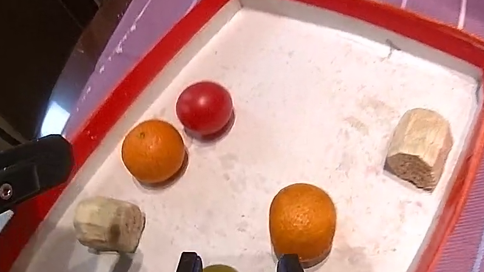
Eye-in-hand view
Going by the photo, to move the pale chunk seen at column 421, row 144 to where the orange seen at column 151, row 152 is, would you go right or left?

Left

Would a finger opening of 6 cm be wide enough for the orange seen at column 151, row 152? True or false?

True

